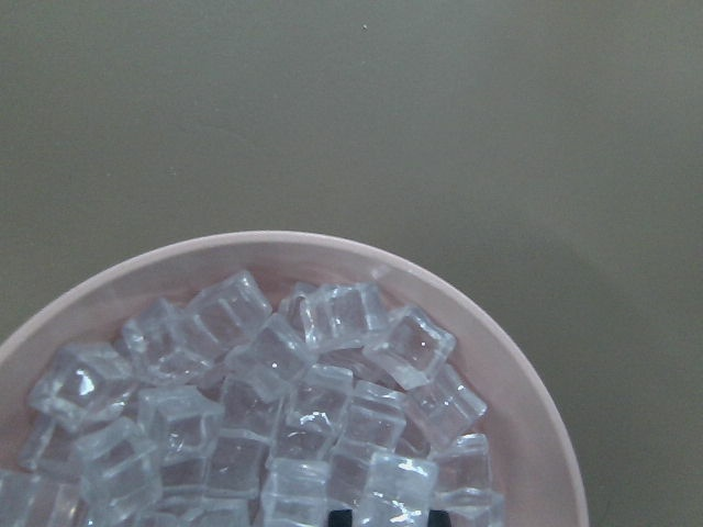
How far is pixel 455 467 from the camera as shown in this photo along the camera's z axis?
0.192m

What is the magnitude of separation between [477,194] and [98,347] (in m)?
0.198

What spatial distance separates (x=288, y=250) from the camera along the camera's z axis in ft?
0.519

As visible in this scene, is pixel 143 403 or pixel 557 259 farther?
pixel 557 259

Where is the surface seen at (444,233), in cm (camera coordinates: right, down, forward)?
(4.9, -1.8, 27.1)

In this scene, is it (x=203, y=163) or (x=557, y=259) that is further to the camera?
(x=557, y=259)

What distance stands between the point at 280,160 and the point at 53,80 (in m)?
0.112

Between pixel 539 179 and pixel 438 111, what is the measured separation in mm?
68

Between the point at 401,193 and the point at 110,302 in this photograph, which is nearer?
the point at 110,302

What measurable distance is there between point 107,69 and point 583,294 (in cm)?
27.4

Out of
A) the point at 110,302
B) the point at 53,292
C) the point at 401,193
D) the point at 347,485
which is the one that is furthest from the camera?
the point at 401,193

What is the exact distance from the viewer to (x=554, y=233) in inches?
11.20

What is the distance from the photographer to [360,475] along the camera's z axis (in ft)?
0.627

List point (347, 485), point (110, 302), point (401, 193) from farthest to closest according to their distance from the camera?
point (401, 193) → point (347, 485) → point (110, 302)

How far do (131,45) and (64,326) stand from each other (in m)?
0.164

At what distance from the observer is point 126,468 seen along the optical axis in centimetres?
16.6

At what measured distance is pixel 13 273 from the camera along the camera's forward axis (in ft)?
0.751

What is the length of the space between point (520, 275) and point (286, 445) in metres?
0.158

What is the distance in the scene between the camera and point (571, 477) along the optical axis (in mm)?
175

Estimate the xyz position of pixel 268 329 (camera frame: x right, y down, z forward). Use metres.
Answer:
(-0.029, 0.022, 0.177)

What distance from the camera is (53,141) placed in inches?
9.38

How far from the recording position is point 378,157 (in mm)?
269

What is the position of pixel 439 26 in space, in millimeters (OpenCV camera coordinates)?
(49, -133, 284)
